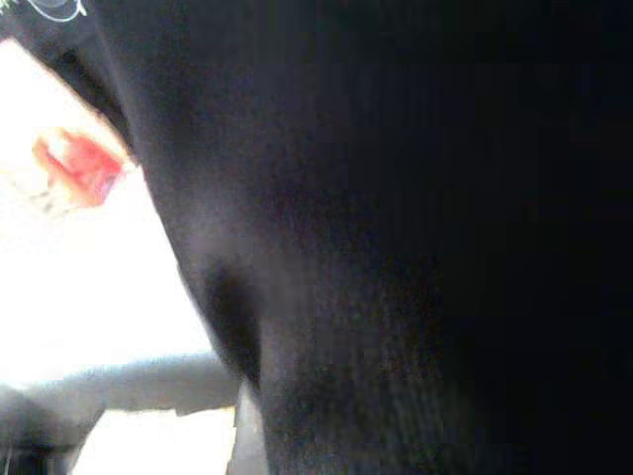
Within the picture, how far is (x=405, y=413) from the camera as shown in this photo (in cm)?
7.1

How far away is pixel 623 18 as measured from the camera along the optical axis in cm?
5.6

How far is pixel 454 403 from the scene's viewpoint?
7.0 centimetres

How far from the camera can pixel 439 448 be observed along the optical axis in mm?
69

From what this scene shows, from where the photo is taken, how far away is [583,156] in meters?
0.071

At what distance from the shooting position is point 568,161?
7.1 cm

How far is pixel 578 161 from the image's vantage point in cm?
7.1
